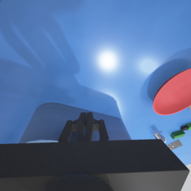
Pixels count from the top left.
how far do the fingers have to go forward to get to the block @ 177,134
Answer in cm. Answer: Looks like 10.1 centimeters.
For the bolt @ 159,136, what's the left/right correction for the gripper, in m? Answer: About 0.207 meters to the right, I think.
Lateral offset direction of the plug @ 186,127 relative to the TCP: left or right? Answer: My answer: right.
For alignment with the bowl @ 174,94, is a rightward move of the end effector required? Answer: yes
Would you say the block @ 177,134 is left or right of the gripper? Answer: Easy: right.
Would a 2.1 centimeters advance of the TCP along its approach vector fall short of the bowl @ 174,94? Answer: yes
